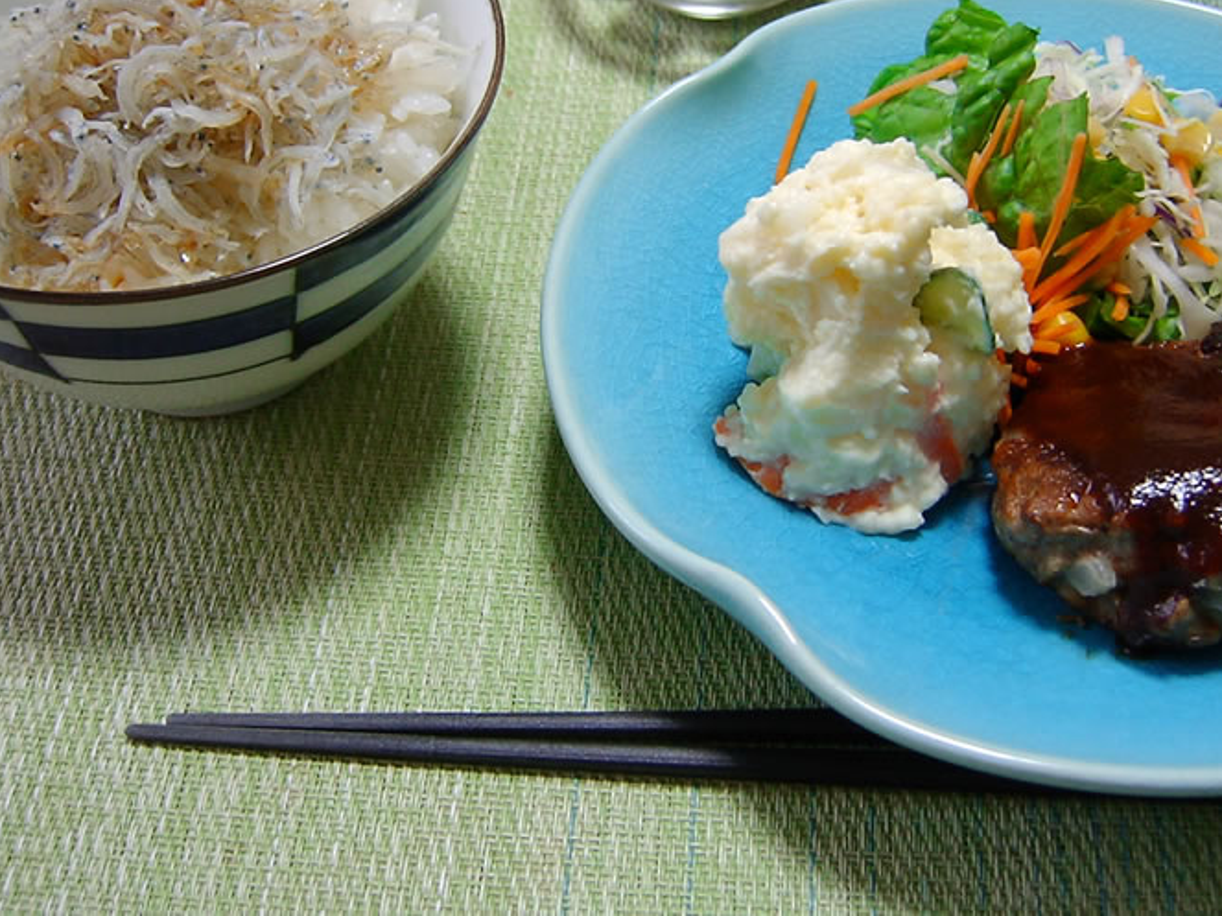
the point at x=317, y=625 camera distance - 27.9cm
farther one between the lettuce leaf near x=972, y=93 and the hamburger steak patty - the lettuce leaf
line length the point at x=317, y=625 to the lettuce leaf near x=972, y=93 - 16.1cm
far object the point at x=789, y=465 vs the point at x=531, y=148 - the point at x=531, y=148
